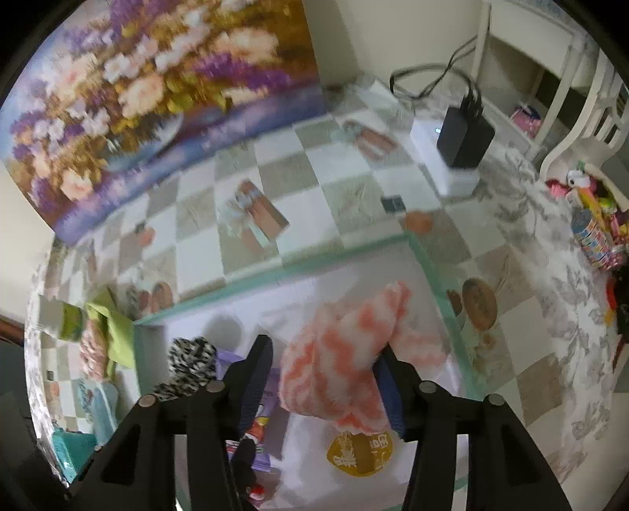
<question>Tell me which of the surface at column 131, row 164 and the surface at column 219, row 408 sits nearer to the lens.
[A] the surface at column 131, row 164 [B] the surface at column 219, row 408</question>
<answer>B</answer>
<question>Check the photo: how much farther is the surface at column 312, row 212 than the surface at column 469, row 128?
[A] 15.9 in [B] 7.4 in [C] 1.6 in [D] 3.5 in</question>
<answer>D</answer>
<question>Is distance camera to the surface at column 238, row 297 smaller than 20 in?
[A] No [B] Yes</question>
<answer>B</answer>
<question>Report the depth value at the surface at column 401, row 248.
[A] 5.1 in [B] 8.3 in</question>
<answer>B</answer>
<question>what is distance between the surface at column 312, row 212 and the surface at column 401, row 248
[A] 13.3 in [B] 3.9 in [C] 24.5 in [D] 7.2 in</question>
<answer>B</answer>
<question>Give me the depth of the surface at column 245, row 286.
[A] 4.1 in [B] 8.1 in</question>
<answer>B</answer>
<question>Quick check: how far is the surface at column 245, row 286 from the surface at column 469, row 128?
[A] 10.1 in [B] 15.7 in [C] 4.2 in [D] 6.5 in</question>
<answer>A</answer>
